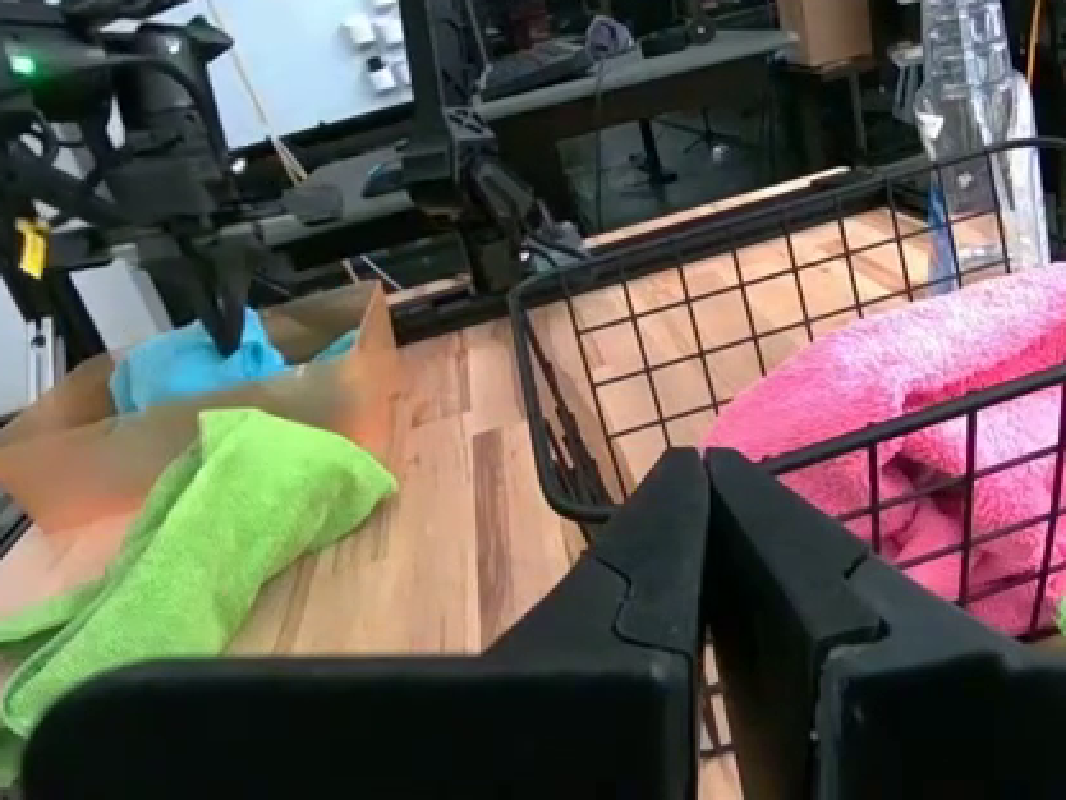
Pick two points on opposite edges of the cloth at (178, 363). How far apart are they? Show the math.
Physical size ≈ 11.6 cm
Endpoints: (110, 380), (269, 341)
Size in the image = √((269 − 110)² + (380 − 341)²) = 164 px
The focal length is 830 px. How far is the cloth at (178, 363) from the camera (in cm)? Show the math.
Distance from the camera = focal length × physical size / size in the image = 830 × 11.6 / 164 = 58.7 cm
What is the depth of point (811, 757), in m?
0.063
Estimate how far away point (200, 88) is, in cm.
51.8
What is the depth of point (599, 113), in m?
1.088
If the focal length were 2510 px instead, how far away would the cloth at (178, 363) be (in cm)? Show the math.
Distance from the camera = focal length × physical size / size in the image = 2510 × 11.6 / 164 = 177.5 cm
